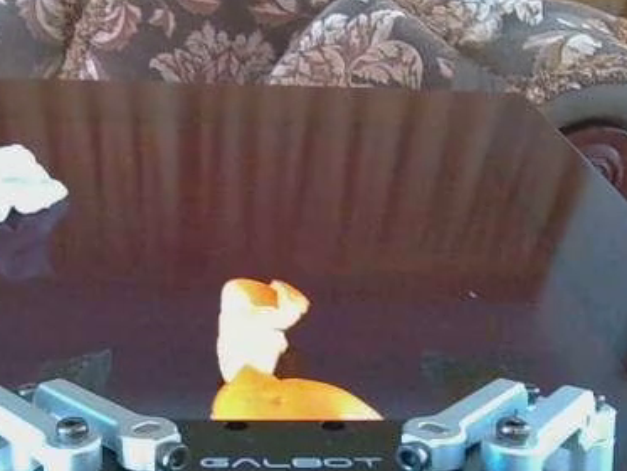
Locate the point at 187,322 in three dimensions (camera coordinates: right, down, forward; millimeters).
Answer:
(-56, 38, 289)

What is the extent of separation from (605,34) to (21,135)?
0.879 meters

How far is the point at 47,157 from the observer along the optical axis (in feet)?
1.275

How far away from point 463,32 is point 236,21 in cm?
47.0

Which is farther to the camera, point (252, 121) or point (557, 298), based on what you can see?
point (252, 121)

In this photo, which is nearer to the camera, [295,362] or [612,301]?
[295,362]

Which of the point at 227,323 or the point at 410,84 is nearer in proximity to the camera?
the point at 227,323

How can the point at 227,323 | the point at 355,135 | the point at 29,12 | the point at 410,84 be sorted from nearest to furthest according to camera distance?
the point at 227,323
the point at 355,135
the point at 410,84
the point at 29,12

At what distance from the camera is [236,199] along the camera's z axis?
1.225 ft

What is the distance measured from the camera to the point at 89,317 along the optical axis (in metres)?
0.284

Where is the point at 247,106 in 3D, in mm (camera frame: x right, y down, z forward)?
(-48, -94, 477)

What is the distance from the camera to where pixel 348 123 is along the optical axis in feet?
1.539

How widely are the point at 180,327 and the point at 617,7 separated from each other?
2.446m

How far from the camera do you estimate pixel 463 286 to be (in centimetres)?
33.2

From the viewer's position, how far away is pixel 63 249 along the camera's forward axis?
0.319 m

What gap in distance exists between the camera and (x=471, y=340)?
30.3 centimetres

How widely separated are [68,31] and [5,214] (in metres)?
1.195

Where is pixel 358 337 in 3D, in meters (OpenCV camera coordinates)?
(0.019, 0.044, 0.295)

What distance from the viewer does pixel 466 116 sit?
0.500 metres

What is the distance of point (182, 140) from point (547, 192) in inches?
9.03

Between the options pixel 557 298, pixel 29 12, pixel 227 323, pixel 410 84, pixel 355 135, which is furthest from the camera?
pixel 29 12

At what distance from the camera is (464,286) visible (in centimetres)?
33.3

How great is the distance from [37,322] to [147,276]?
55 millimetres
